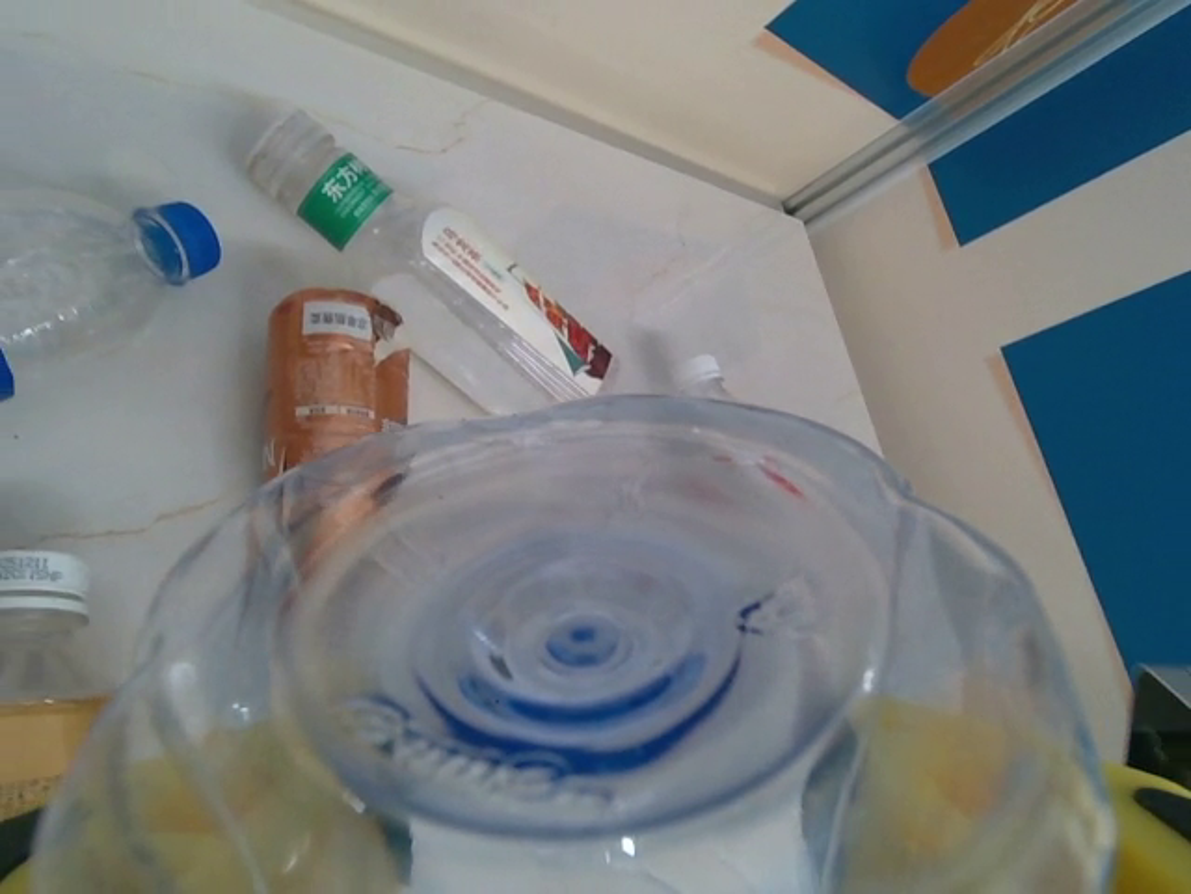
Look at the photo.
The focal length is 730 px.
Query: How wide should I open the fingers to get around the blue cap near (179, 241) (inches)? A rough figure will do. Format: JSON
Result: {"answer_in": 1}
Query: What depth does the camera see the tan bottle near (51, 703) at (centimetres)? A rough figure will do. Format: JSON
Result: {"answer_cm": 20}
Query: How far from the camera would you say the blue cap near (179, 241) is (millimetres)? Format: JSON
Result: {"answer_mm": 284}
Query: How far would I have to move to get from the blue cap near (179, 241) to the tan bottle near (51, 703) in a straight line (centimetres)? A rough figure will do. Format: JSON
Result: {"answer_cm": 17}
